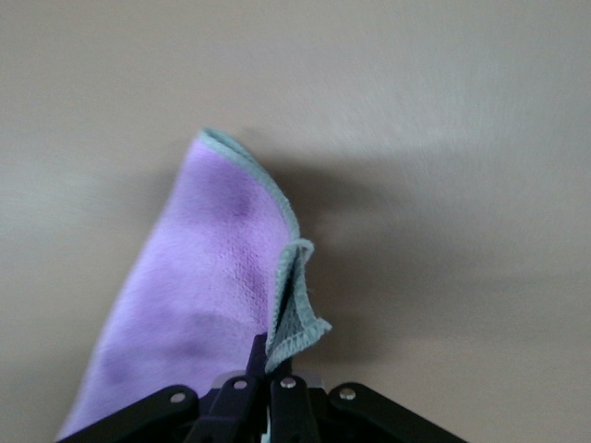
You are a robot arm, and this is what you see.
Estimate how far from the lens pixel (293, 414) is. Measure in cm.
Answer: 9.4 cm
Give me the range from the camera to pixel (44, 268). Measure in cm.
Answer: 21.4 cm
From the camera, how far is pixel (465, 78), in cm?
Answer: 17.0 cm
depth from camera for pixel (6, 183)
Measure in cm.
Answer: 20.8 cm
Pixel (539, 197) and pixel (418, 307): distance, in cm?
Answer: 8.2 cm
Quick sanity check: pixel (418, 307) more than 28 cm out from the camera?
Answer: no
